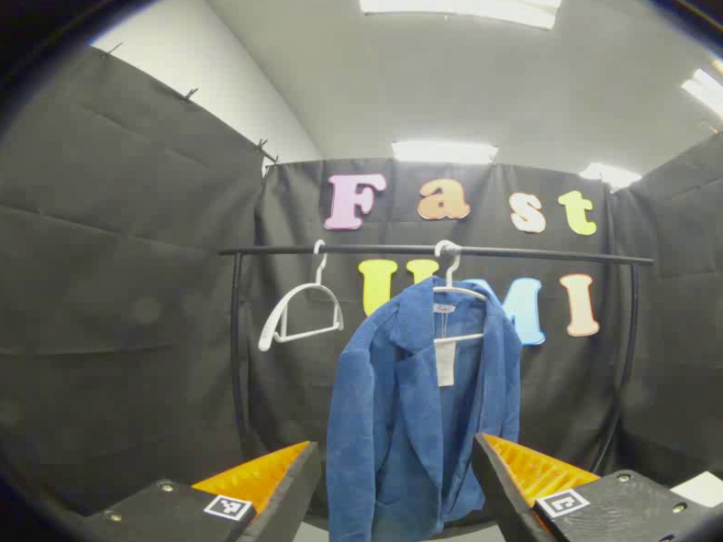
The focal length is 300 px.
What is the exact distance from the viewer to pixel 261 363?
1.246m

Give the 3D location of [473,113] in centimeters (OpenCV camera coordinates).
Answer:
(105.5, -181.9, 236.9)

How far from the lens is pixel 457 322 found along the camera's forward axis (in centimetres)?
57.1

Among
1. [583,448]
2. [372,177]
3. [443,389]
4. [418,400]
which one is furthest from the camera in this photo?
[372,177]

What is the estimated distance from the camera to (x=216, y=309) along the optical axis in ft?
3.712

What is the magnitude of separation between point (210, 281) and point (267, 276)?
11.37 inches

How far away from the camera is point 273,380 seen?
1.230 metres

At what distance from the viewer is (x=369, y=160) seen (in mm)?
1479

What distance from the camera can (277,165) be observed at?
1.517m

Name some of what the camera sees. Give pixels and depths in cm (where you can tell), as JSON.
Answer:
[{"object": "empty white hanger", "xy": [302, 312]}, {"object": "black clothes rail", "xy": [438, 251], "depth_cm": 56.1}, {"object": "blue jacket", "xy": [417, 416], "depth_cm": 40.8}]

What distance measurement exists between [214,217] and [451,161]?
1217 millimetres

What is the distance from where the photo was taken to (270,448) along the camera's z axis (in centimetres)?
116.5

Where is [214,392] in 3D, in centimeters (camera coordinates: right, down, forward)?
(-63.8, 55.8, 102.6)

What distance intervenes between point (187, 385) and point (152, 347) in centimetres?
23.5

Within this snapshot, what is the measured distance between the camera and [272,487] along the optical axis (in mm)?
84

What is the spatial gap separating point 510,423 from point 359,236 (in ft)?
3.580

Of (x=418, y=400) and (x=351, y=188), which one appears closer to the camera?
(x=418, y=400)

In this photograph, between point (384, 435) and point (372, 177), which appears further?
point (372, 177)
